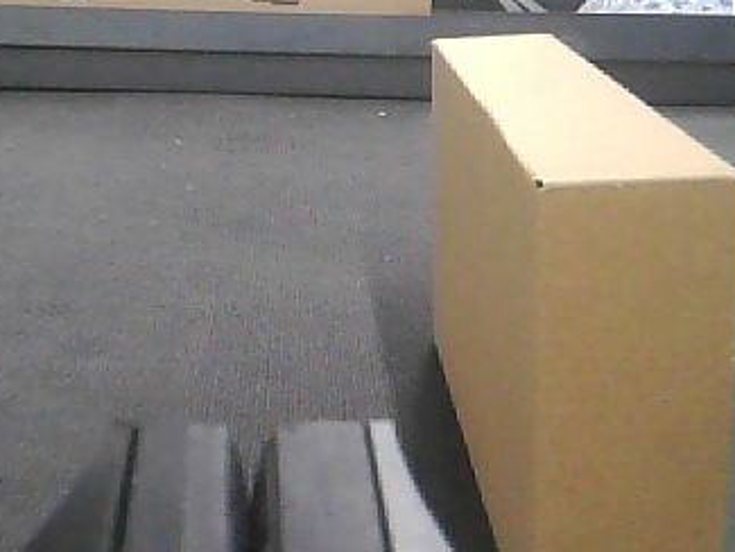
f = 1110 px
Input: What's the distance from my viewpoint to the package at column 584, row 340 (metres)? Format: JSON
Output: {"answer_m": 0.326}
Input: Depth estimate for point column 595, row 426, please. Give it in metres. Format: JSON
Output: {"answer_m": 0.335}
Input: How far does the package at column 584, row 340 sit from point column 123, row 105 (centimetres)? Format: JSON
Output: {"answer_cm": 72.3}
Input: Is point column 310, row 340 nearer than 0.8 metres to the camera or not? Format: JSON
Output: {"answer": true}
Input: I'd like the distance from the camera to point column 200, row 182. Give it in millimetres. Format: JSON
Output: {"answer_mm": 780}
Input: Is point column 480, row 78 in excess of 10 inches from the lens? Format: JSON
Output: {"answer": true}
